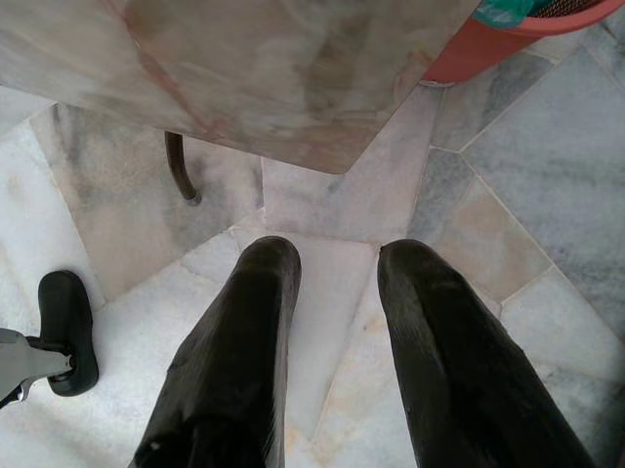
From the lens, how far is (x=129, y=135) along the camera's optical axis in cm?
62.6

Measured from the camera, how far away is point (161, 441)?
9.7cm

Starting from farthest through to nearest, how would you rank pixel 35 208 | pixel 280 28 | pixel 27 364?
pixel 35 208 → pixel 27 364 → pixel 280 28

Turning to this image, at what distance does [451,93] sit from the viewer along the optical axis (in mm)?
650

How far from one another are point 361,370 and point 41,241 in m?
0.56

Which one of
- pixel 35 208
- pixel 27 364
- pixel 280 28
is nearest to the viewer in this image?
pixel 280 28

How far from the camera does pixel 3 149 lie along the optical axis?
2.038 ft

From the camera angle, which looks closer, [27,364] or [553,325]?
[27,364]

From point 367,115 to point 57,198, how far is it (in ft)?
1.98

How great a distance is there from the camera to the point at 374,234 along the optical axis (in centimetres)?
64.4

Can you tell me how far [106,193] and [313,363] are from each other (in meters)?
0.44

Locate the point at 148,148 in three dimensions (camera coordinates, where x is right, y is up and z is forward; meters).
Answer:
(-0.259, 0.130, 0.628)

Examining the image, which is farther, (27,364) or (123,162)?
(123,162)

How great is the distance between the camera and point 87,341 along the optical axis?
61.3 centimetres

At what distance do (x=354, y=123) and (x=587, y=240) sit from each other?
61.9 centimetres

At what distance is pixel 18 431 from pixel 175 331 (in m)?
0.29

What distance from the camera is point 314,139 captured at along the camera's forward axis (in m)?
0.28

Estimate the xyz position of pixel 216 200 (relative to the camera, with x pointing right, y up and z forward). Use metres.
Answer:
(-0.152, 0.047, 0.635)

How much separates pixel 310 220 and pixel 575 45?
0.54 metres

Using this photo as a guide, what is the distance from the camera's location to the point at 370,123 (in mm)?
219

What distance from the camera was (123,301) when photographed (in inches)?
24.90

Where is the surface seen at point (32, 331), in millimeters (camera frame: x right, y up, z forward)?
(-446, -166, 628)

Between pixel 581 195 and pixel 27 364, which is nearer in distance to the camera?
pixel 27 364
